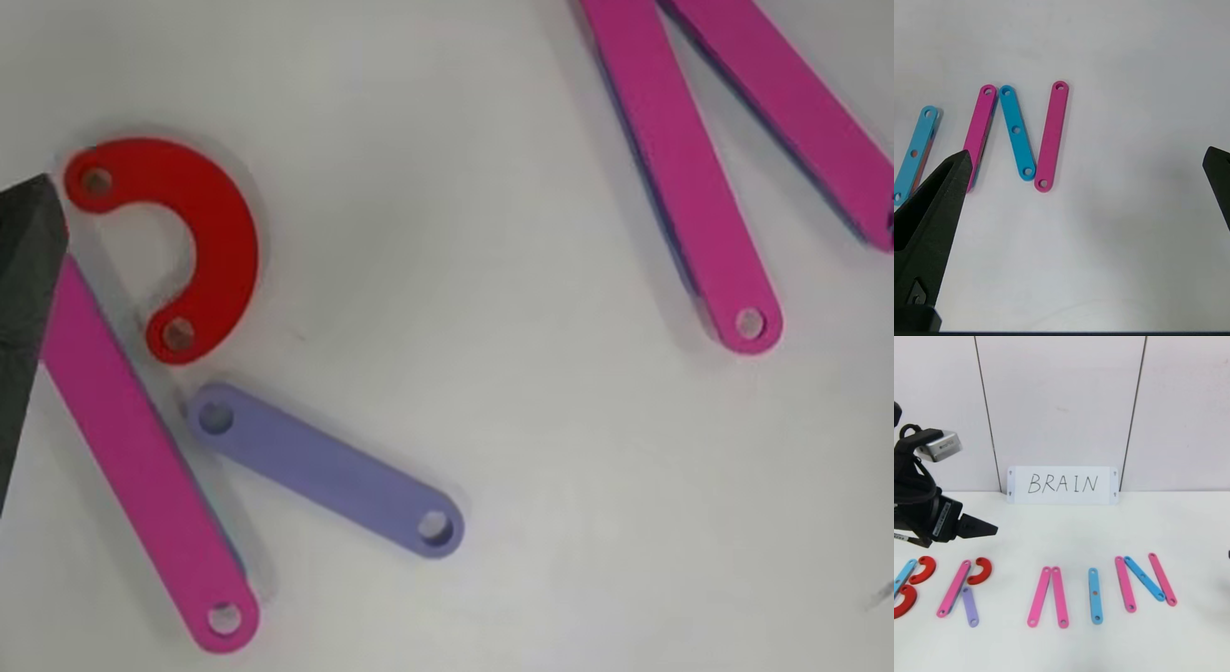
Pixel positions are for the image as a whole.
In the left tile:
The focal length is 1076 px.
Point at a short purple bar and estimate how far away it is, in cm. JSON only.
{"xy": [323, 470], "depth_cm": 31.1}
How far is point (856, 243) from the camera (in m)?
0.330
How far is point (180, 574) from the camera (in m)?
0.300
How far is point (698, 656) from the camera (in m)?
0.318
